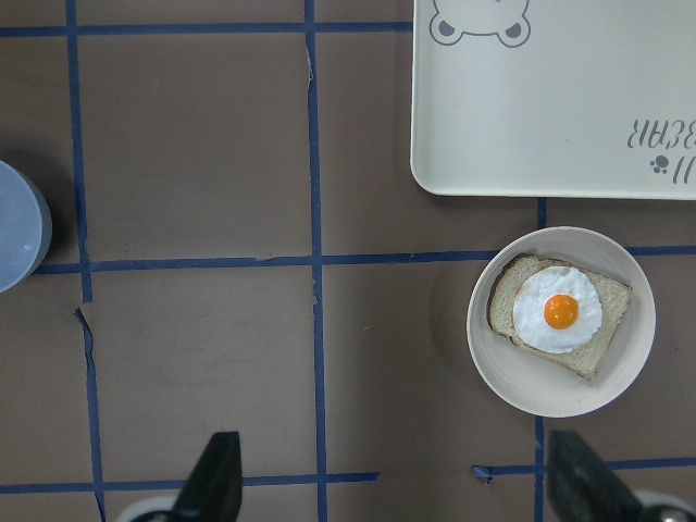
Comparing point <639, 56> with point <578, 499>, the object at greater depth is point <639, 56>.
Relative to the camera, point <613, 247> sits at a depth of 515 millimeters.
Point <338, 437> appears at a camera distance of 547 millimeters.
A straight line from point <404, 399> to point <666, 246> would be 329 millimeters long.
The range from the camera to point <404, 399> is 546 millimeters.
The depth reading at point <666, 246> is 545 millimeters.
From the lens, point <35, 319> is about 527 millimeters away.
